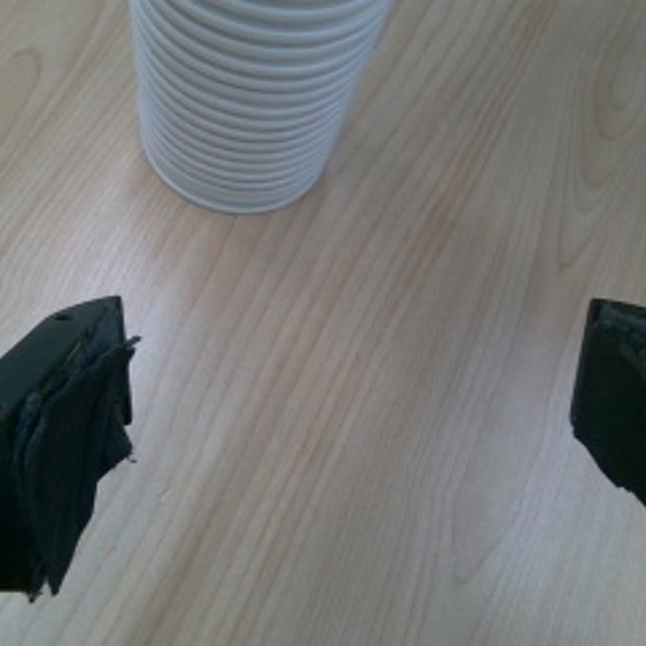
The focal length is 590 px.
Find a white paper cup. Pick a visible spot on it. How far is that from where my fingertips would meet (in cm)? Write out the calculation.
Where the fingertips would meet: pixel (346, 356), depth ≈ 11.2 cm
White paper cup: pixel (251, 65), depth ≈ 14.6 cm
Ahead = object depth - fingertip depth = 14.6 - 11.2 = 3.4 cm
Right of the fingertips ≈ -2.0 cm
Down from the fingertips ≈ -7.1 cm
Straight-line distance = sqrt(ahead^2 + right^2 + down^2) = sqrt(3.4^2 + (-2.0)^2 + (-7.1)^2) = 8.1 cm
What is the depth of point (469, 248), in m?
0.227
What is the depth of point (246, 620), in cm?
16.7
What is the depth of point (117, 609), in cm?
16.2
